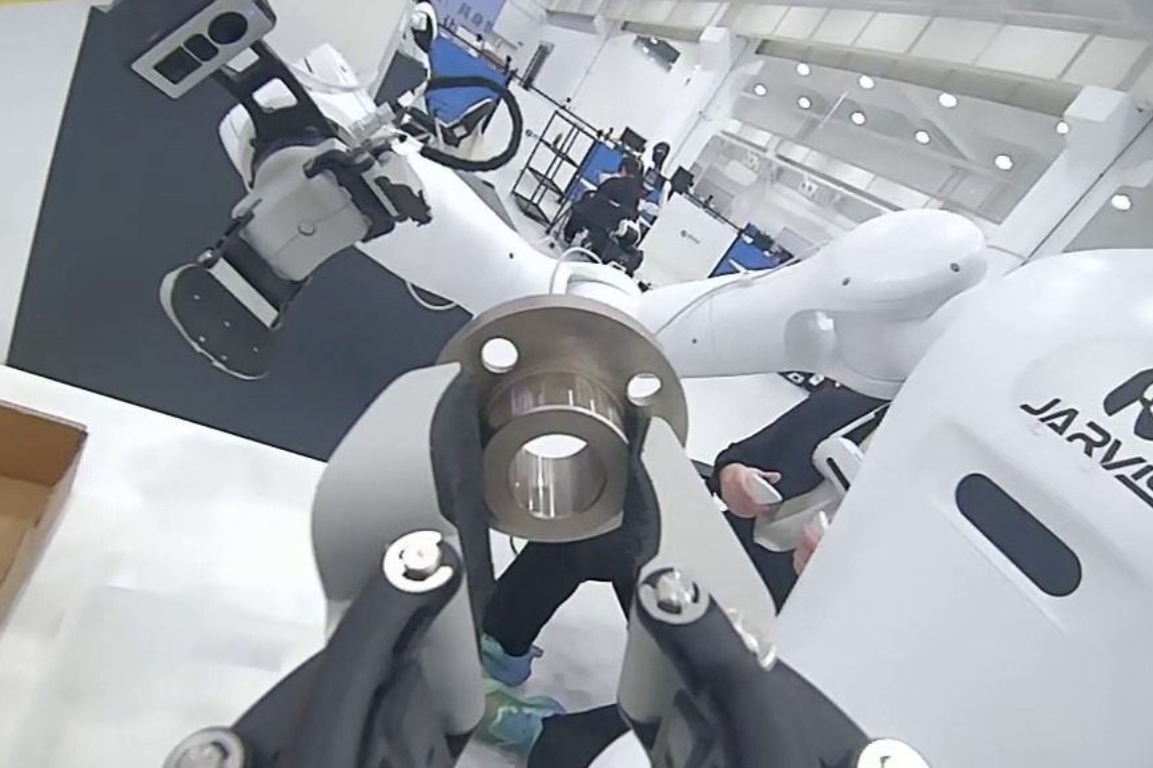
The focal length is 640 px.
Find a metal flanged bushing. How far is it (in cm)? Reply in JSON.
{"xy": [571, 376], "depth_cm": 13.3}
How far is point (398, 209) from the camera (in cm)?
30.5
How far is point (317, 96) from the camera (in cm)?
38.3
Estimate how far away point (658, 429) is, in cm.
12.4
